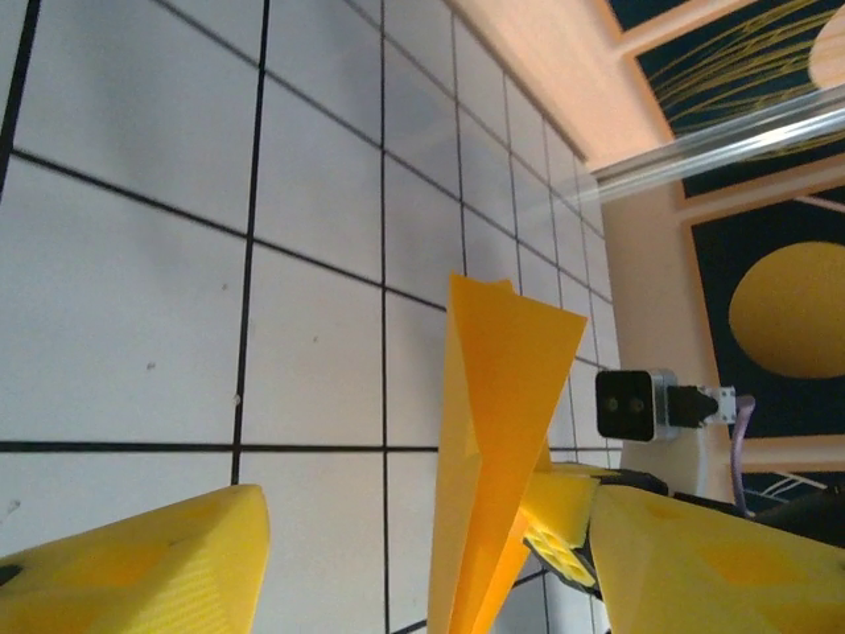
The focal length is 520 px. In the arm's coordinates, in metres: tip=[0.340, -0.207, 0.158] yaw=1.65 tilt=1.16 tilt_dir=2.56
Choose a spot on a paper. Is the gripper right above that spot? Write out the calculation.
Paper: pixel (495, 422)
Spot straight below the gripper: (70, 507)
Error right in the picture ~ 0.117 m
Error up in the picture ~ 0.035 m
Picture right, in the arm's axes = (cos(yaw), sin(yaw)) = (cos(1.65), sin(1.65)) = (-0.079, 0.997)
Picture up, in the arm's axes = (-sin(yaw), cos(yaw)) = (-0.997, -0.079)
Move = error right * picture right + error up * picture up = 0.117 * (-0.079, 0.997) + 0.035 * (-0.997, -0.079) = (-0.044, 0.114) m
Target = tip + move = (0.340, -0.207) + (-0.044, 0.114) = (0.296, -0.093) m
Length of the move = sqrt((-0.044)**2 + 0.114**2) = 0.122 m
Lined up (within 0.02 m)? 0.122 >= 0.02, so no
